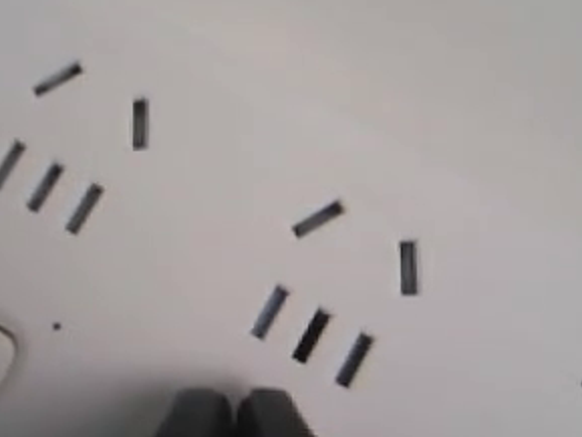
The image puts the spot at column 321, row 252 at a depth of 5.2 inches.
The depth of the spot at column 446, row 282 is 5.2 inches.
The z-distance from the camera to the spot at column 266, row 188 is 5.2 inches.
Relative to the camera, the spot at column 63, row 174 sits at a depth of 5.2 inches.
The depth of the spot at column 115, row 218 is 5.1 inches.
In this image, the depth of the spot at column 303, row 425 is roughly 4.2 inches.
